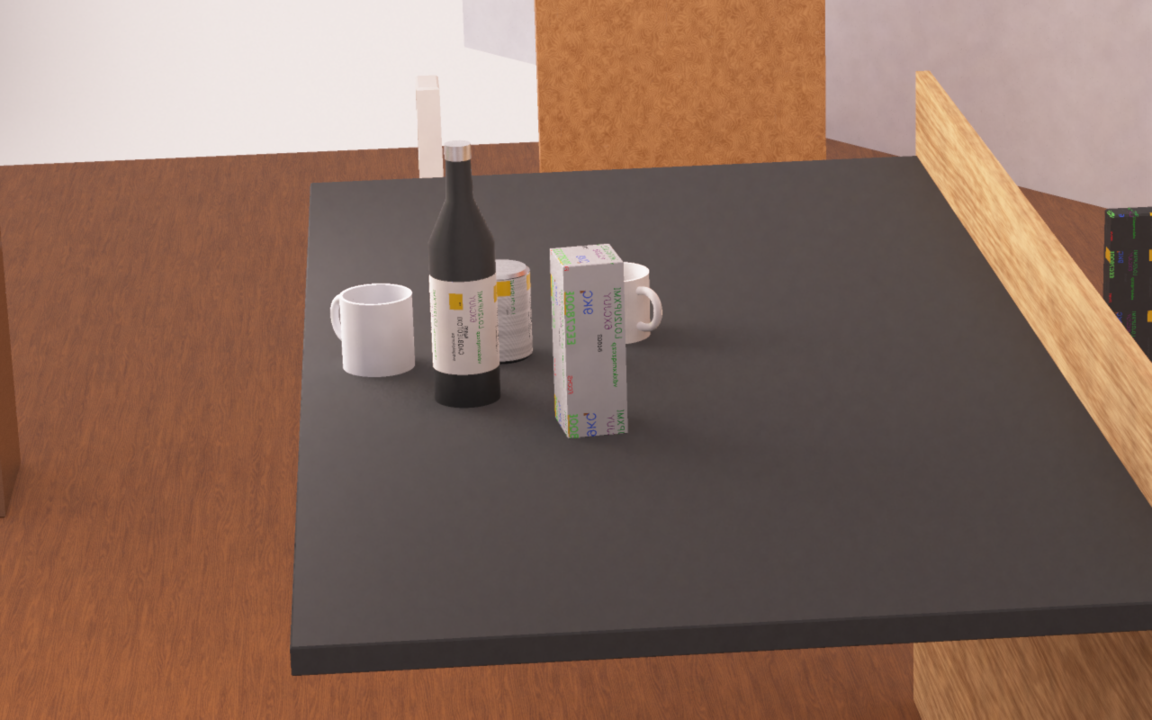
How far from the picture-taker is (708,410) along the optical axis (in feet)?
12.000

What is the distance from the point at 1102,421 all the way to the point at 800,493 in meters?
0.378

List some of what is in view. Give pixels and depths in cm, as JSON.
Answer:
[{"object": "mug", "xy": [375, 329], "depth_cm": 378.9}, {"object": "bottle", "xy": [463, 292], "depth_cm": 364.8}]

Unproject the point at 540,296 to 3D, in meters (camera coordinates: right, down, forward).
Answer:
(-0.045, -0.080, 4.096)

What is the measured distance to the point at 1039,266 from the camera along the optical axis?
3848 millimetres

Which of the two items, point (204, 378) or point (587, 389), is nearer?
point (587, 389)

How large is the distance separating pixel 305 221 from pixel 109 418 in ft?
4.669

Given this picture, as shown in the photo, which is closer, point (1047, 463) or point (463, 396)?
point (1047, 463)

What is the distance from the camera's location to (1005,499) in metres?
3.364

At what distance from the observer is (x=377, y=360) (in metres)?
3.801

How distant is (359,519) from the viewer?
11.028 ft

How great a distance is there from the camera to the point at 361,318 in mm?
3787

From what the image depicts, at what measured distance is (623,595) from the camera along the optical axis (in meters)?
3.145

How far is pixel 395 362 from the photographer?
12.493ft

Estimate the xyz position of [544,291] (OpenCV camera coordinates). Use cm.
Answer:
(-3.9, -8.8, 411.8)

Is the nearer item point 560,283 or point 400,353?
point 560,283

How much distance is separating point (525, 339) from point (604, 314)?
31.0 centimetres

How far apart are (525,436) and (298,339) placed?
3.265m
